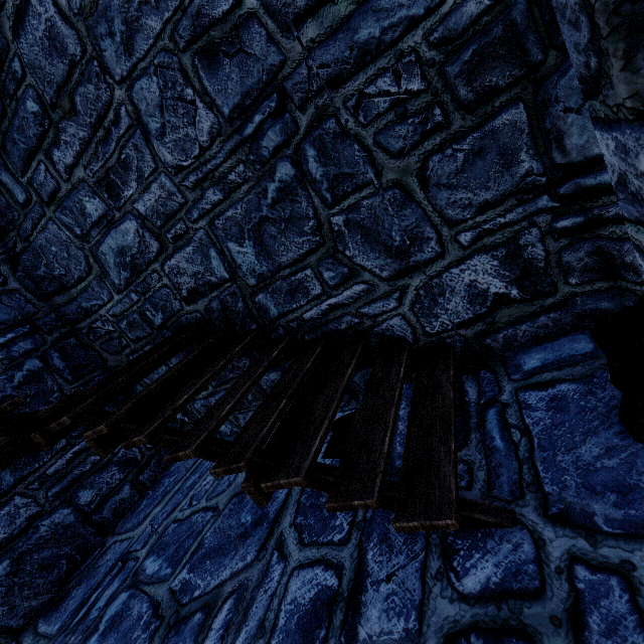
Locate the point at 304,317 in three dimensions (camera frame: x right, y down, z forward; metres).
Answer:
(-0.19, -0.05, 3.39)

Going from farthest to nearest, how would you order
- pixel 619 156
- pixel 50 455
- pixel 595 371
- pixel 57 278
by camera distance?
pixel 57 278 → pixel 50 455 → pixel 595 371 → pixel 619 156

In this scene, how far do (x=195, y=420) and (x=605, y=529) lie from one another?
471cm

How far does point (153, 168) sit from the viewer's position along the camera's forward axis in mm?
3209

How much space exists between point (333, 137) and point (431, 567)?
291 cm

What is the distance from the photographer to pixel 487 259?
2.57 metres

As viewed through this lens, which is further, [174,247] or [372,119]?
[174,247]

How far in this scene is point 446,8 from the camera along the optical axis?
2006 millimetres

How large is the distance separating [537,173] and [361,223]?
128 cm

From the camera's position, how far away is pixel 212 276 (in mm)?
3557

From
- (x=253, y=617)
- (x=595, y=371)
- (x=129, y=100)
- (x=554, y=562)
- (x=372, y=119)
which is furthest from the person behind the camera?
(x=129, y=100)

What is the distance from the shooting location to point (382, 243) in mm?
2783

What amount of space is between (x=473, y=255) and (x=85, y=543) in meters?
5.48

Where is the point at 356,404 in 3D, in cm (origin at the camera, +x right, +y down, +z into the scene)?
(38, 90, 354)

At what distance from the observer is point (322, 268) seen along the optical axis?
3076 mm

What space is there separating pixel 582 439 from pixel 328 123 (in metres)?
2.72

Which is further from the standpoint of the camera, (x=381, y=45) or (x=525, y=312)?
(x=525, y=312)

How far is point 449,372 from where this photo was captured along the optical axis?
8.55 ft

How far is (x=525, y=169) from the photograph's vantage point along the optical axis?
221 centimetres

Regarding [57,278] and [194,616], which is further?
[57,278]

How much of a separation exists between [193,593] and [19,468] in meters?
2.92

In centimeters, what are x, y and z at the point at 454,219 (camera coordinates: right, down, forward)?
(104, -80, 252)

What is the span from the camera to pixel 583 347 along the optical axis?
2.40 metres
